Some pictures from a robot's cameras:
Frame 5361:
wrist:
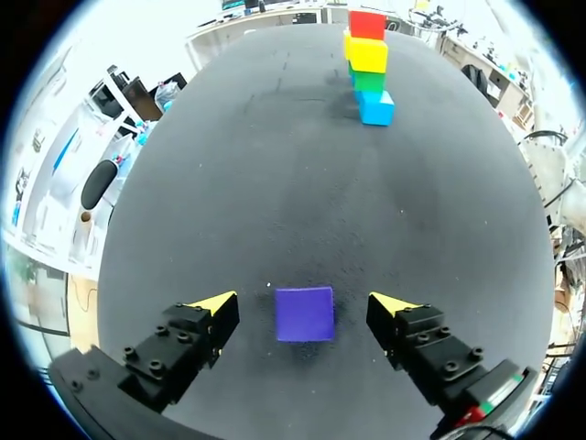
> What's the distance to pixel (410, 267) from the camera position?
Somewhere near 0.12m.
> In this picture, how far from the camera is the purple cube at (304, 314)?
Its depth is about 0.09m.
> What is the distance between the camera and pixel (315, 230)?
Around 0.14m.
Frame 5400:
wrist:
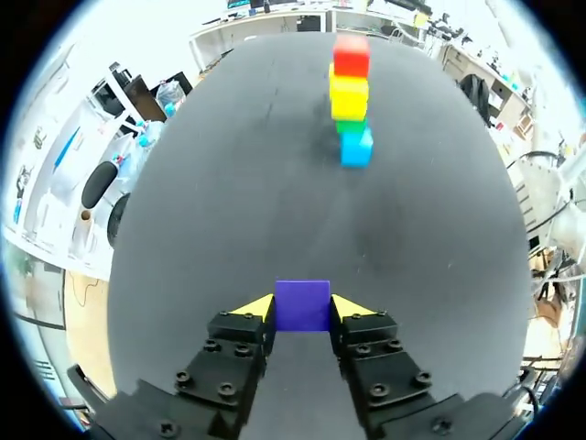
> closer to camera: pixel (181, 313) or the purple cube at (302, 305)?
Should be the purple cube at (302, 305).
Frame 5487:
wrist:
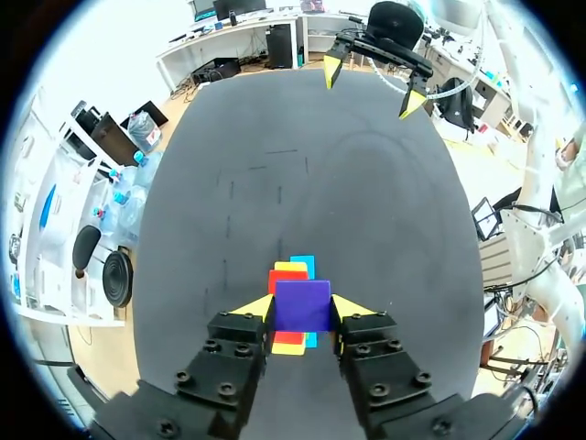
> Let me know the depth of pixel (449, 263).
It's roughly 0.26m from the lens.
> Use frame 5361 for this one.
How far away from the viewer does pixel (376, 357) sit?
The depth is 0.10m.
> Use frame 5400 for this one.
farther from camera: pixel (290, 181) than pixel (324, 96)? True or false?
False
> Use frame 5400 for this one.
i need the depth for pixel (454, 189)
Approximately 0.19m.
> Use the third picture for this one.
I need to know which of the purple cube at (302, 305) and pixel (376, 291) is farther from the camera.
Pixel (376, 291) is more distant.
